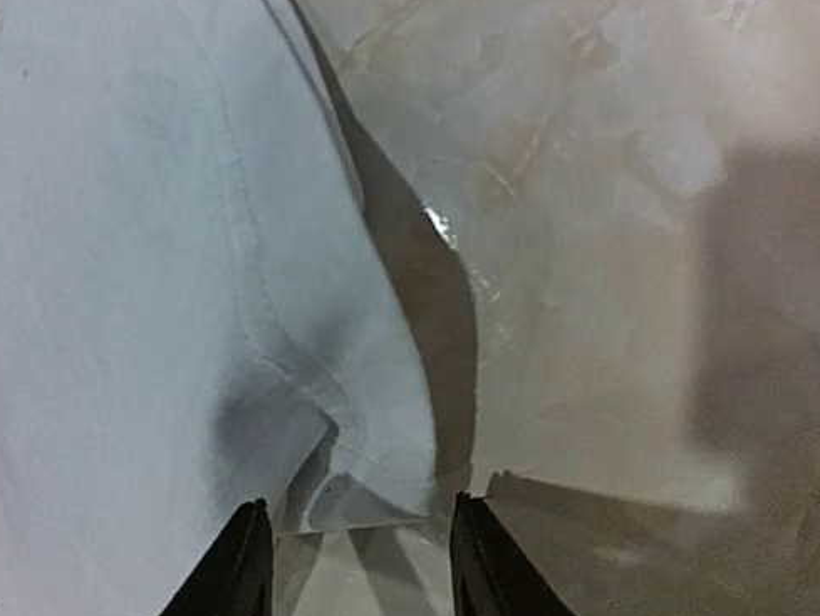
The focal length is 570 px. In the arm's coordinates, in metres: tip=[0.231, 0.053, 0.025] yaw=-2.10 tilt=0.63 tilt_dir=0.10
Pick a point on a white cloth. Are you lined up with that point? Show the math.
White cloth: pixel (108, 309)
Spot straight below the gripper: (385, 504)
Offset right in the image ≈ -0.079 m
Offset up in the image ≈ 0.037 m
Image right, in the arm's axes = (cos(yaw), sin(yaw)) = (cos(-2.10), sin(-2.10)) = (-0.505, -0.863)
Image up, in the arm's axes = (-sin(yaw), cos(yaw)) = (0.863, -0.505)
Move = offset right × image right + offset up × image up = -0.079 × (-0.505, -0.863) + 0.037 × (0.863, -0.505) = (0.072, 0.049) m
Target = tip + move = (0.231, 0.053) + (0.072, 0.049) = (0.303, 0.102) m
Length of the move = √(0.072² + 0.049²) = 0.087 m
Lined up (within 0.02 m)? 0.087 ≥ 0.02, so no
